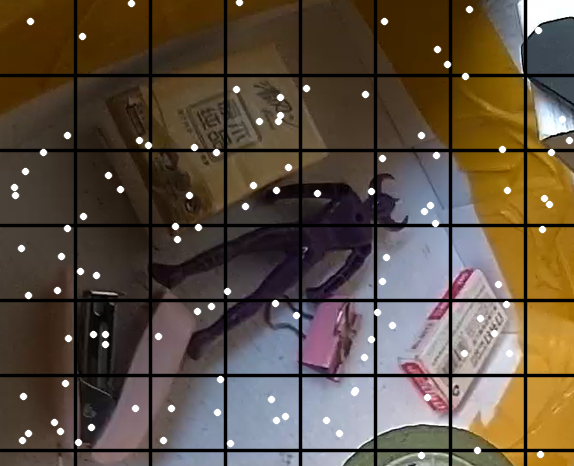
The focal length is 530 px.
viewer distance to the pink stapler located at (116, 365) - 6.3 inches
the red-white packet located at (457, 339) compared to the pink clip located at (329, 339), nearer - the pink clip
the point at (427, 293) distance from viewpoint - 10.3 inches
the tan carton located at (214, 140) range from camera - 7.2 inches
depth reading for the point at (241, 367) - 8.0 inches
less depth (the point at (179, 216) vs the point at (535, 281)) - the point at (179, 216)
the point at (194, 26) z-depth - 7.3 inches
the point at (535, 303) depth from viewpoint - 10.2 inches
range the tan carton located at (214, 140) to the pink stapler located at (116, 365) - 3.2 inches
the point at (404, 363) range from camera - 9.5 inches
